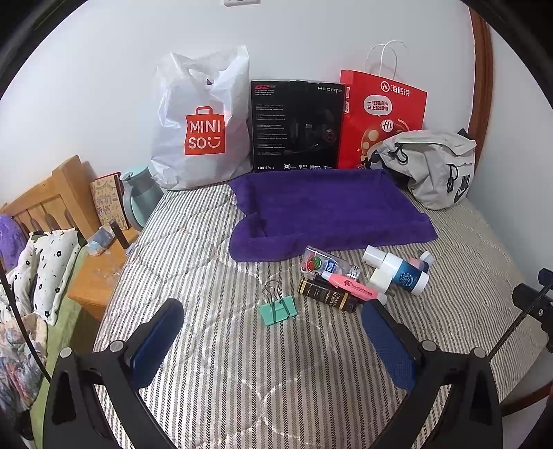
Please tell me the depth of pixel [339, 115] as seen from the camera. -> It's 0.408 metres away.
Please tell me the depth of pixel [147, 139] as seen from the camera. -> It's 0.503 metres away.
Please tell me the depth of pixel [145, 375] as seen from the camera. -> It's 0.060 metres away.
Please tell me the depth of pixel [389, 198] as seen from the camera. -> It's 0.417 metres away.
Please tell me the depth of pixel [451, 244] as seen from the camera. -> It's 0.326 metres away.
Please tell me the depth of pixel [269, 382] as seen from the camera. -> It's 0.188 metres away.
